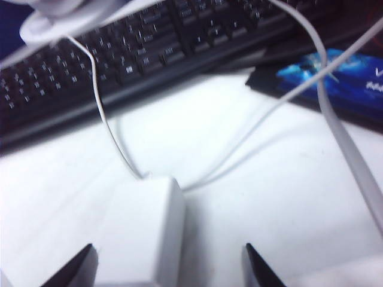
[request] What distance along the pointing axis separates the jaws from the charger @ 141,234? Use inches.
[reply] Looks like 1.6 inches.
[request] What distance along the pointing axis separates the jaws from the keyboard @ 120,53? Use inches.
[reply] Looks like 9.2 inches.
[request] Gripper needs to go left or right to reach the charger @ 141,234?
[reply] Easy: left.
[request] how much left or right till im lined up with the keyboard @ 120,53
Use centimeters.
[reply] 7.5 centimeters left.
